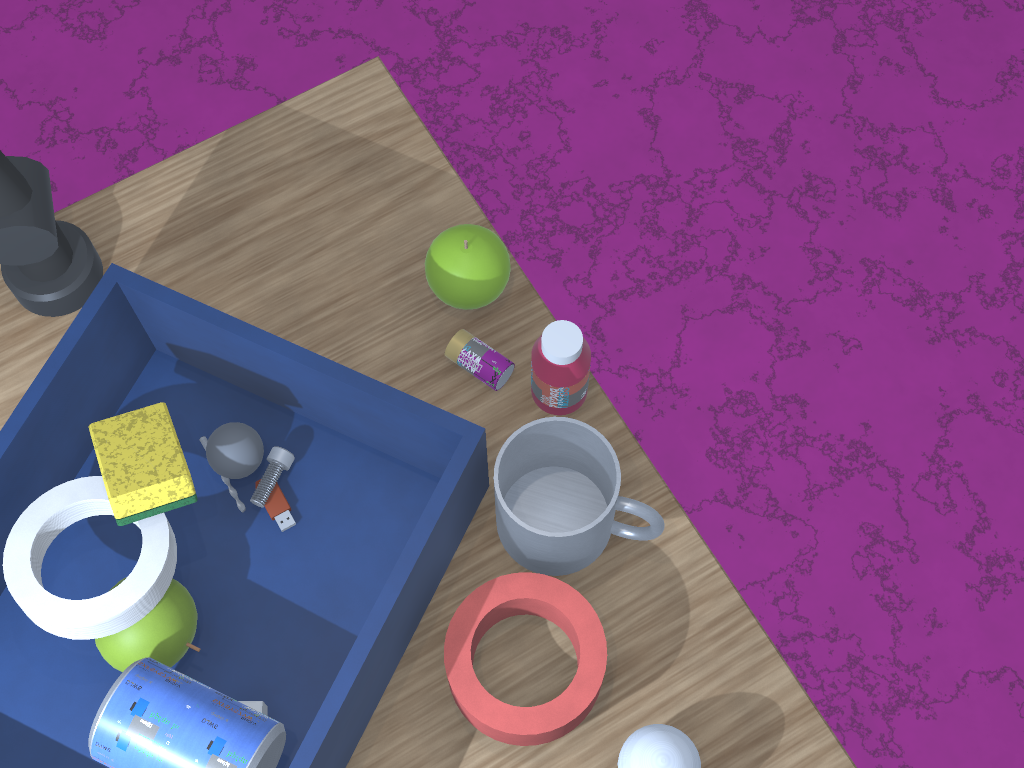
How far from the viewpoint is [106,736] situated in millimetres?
901

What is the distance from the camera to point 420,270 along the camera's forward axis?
1.141 m

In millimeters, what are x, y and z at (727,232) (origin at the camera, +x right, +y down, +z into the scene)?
(298, -209, 1932)

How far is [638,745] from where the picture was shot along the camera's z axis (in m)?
0.941

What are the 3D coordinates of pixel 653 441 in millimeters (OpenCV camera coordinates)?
(183, 74, 1811)

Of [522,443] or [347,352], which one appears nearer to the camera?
[522,443]

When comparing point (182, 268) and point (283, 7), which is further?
point (283, 7)

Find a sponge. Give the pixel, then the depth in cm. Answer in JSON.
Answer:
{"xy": [142, 464], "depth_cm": 95.1}

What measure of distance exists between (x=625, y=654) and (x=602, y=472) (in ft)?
0.436

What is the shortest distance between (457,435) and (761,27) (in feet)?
4.289

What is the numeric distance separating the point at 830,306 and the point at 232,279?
3.266ft

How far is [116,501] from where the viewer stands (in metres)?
0.929

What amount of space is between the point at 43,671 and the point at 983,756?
112.5cm

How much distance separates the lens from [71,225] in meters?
1.121

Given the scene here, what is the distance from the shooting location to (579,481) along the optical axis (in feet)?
3.490

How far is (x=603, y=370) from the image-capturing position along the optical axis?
1.851 m

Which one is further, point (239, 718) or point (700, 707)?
point (700, 707)

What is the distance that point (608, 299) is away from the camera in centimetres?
189.2
